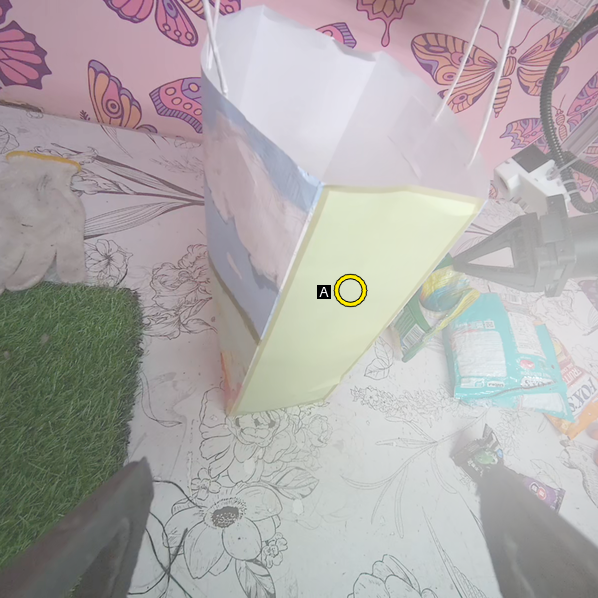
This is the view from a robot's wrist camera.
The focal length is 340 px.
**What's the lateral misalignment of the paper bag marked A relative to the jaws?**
2.9 cm to the right

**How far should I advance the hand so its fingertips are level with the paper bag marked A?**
approx. 14.4 cm

